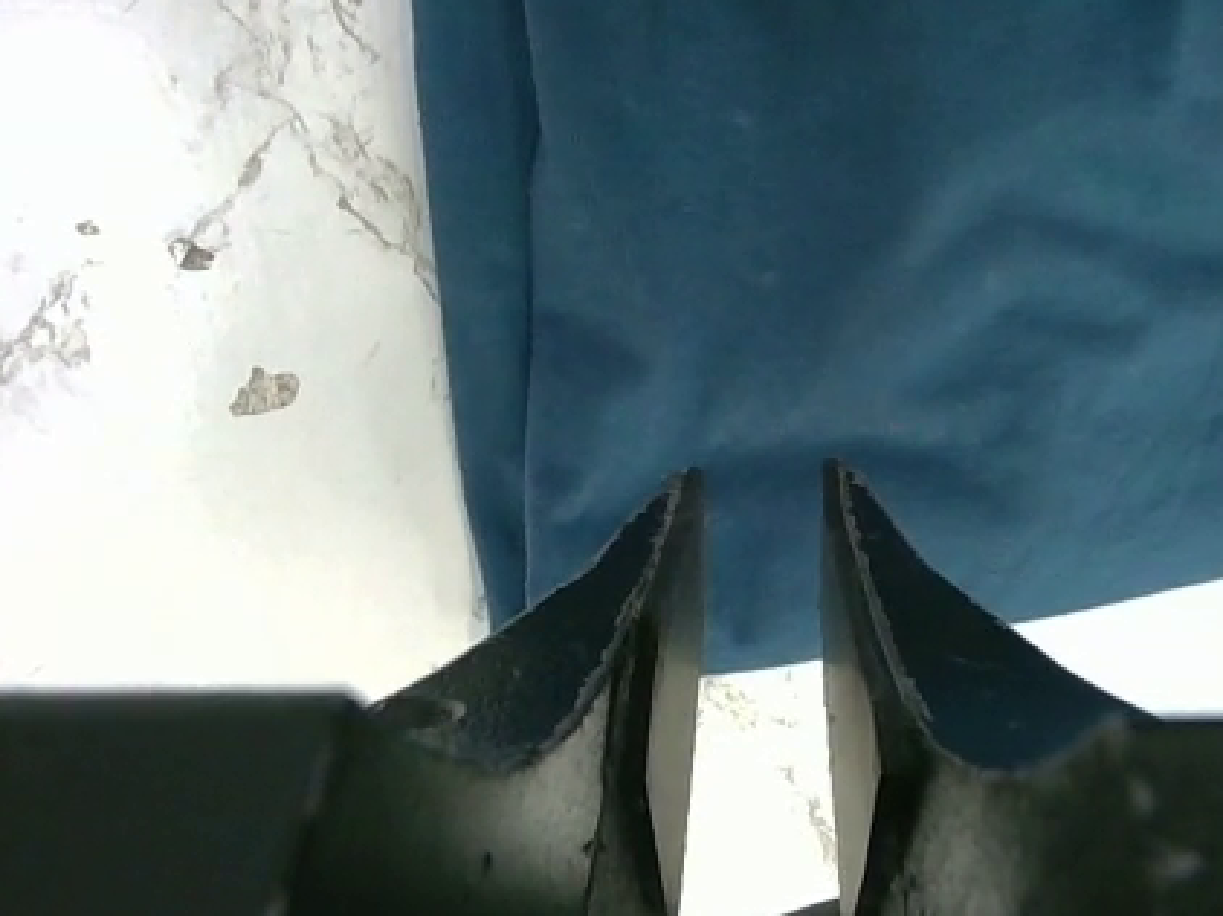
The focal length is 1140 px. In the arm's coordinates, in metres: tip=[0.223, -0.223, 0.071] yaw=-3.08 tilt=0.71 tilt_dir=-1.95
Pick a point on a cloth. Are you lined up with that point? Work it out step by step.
Cloth: at (847, 134)
Where the gripper would land if it went straight down: (666, 404)
Error right in the image ≈ 0.032 m
Error up in the image ≈ 0.044 m
Image right, in the arm's axes = (cos(yaw), sin(yaw)) = (cos(-3.08), sin(-3.08)) = (-0.998, -0.062)
Image up, in the arm's axes = (-sin(yaw), cos(yaw)) = (0.062, -0.998)
Move = error right × image right + error up × image up = 0.032 × (-0.998, -0.062) + 0.044 × (0.062, -0.998) = (-0.029, -0.046) m
New position = tip + move = (0.223, -0.223) + (-0.029, -0.046) = (0.194, -0.269) m
Length of the move = √((-0.029)² + (-0.046)²) = 0.054 m
Lined up (within 0.02 m)? 0.054 ≥ 0.02, so no
